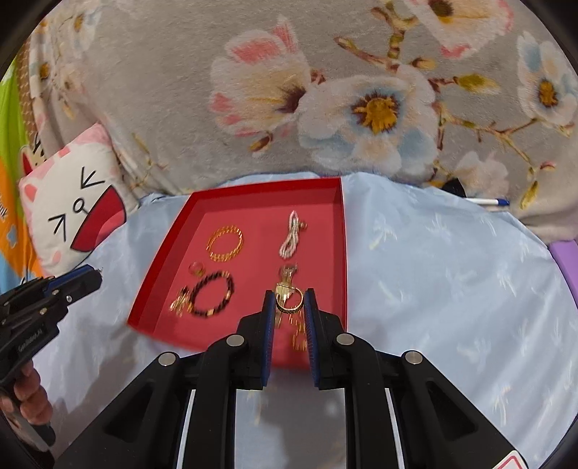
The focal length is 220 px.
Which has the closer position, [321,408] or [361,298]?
[321,408]

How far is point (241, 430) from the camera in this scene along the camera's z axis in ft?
0.49

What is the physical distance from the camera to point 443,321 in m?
0.19

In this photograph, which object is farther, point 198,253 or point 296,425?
point 198,253

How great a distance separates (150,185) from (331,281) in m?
0.53

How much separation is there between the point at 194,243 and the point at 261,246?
115 millimetres

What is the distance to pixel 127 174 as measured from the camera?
0.50 metres

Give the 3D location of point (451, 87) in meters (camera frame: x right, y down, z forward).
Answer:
(0.214, -0.207, 0.184)

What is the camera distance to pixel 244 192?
0.34m

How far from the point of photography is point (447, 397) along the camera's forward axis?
0.144 ft

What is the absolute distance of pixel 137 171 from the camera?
0.47m

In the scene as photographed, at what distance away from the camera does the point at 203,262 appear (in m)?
0.30

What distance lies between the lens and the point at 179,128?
1.154 ft

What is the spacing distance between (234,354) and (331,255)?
0.22 meters

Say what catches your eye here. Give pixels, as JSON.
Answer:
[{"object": "pen", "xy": [487, 201]}]

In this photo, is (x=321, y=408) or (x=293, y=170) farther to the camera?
(x=293, y=170)

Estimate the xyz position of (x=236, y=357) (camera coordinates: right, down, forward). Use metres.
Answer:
(-0.020, 0.042, 0.071)

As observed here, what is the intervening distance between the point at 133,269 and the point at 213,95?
329 millimetres
